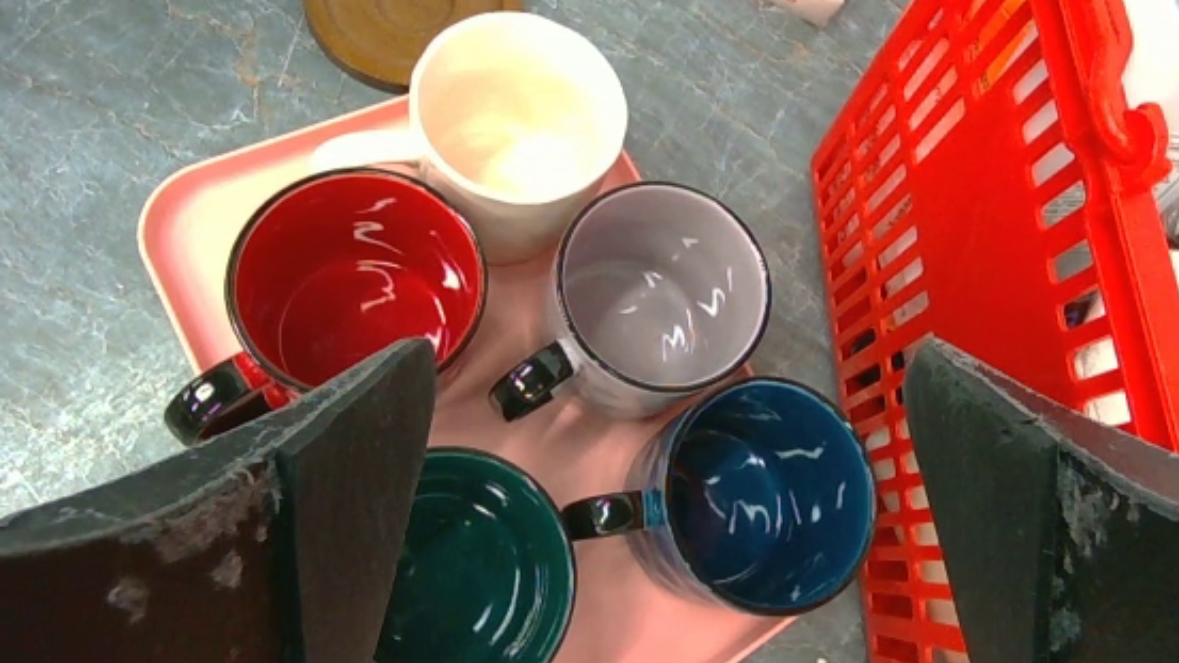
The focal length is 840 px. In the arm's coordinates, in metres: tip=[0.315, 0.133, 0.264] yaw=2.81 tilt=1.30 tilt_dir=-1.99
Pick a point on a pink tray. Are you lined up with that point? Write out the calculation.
Pink tray: pixel (642, 651)
Going straight down, the gripper lands at: (527, 485)
Gap right in the image: about 0.066 m
Gap up in the image: about -0.058 m
Image right, in the arm's axes = (cos(yaw), sin(yaw)) = (cos(2.81), sin(2.81)) = (-0.946, 0.326)
Image up, in the arm's axes = (-sin(yaw), cos(yaw)) = (-0.326, -0.946)
Move = gap right * image right + gap up * image up = 0.066 * (-0.946, 0.326) + (-0.058) * (-0.326, -0.946) = (-0.044, 0.076) m
Target = tip + move = (0.315, 0.133) + (-0.044, 0.076) = (0.271, 0.209) m
Length of the move = sqrt((-0.044)^2 + 0.076^2) = 0.088 m
Lined up (within 0.02 m)? 0.088 >= 0.02, so no
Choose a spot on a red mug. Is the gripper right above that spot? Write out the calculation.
Red mug: pixel (357, 259)
Going straight down, the gripper lands at: (527, 485)
Gap right in the image: about -0.071 m
Gap up in the image: about 0.098 m
Image right, in the arm's axes = (cos(yaw), sin(yaw)) = (cos(2.81), sin(2.81)) = (-0.946, 0.326)
Image up, in the arm's axes = (-sin(yaw), cos(yaw)) = (-0.326, -0.946)
Move = gap right * image right + gap up * image up = -0.071 * (-0.946, 0.326) + 0.098 * (-0.326, -0.946) = (0.035, -0.116) m
Target = tip + move = (0.315, 0.133) + (0.035, -0.116) = (0.350, 0.017) m
Length of the move = sqrt(0.035^2 + (-0.116)^2) = 0.121 m
Lined up (within 0.02 m)? 0.121 >= 0.02, so no
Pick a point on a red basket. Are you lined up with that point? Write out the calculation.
Red basket: pixel (945, 237)
Going straight down, the gripper lands at: (527, 485)
Gap right in the image: about 0.150 m
Gap up in the image: about 0.093 m
Image right, in the arm's axes = (cos(yaw), sin(yaw)) = (cos(2.81), sin(2.81)) = (-0.946, 0.326)
Image up, in the arm's axes = (-sin(yaw), cos(yaw)) = (-0.326, -0.946)
Move = gap right * image right + gap up * image up = 0.150 * (-0.946, 0.326) + 0.093 * (-0.326, -0.946) = (-0.172, -0.039) m
Target = tip + move = (0.315, 0.133) + (-0.172, -0.039) = (0.143, 0.094) m
Length of the move = sqrt((-0.172)^2 + (-0.039)^2) = 0.176 m
Lined up (within 0.02 m)? 0.176 >= 0.02, so no
